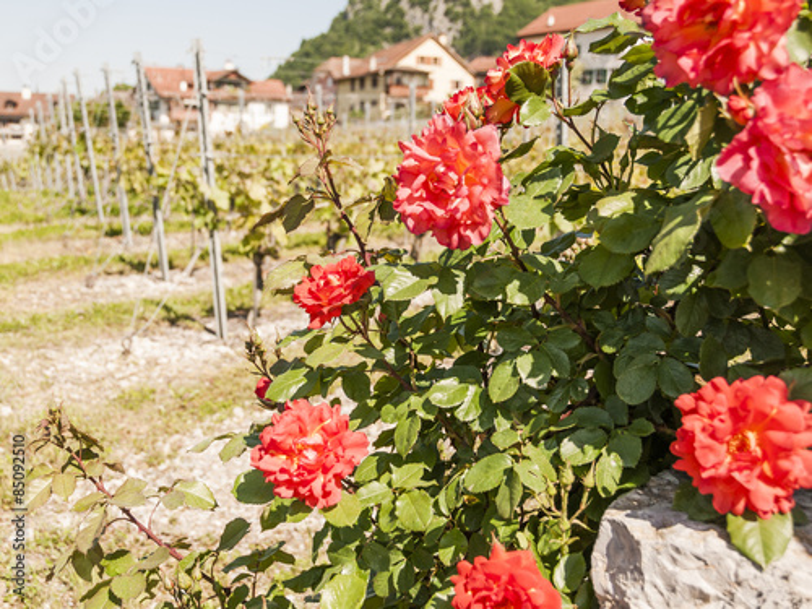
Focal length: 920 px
**distance from camera to the thorny stem located at <135, 520>, in mm?**
863mm

**Quick one: depth of the pink rose bloom located at <452, 182>, in mm?**
709mm

**How far from the camera would you say the green leaf located at <678, 233> is, in mm?**
666mm

**Estimate how far from the lens the spot at <413, 192> is. Give it in mm.**
714mm

**I want to know how far the spot at <403, 479> is from the camera. Give it in mm.**
778mm

**How much distance separates the camera from the spot at <406, 419>, in mm?**
774mm

**Tell me the distance from the viewpoint to the spot at <483, 276>. Give it in mm.**
759mm

**What's the as-the-crow-flies distance from the pink rose bloom located at <452, 182> to the green leaf located at <678, 233>, in mm?**
171mm

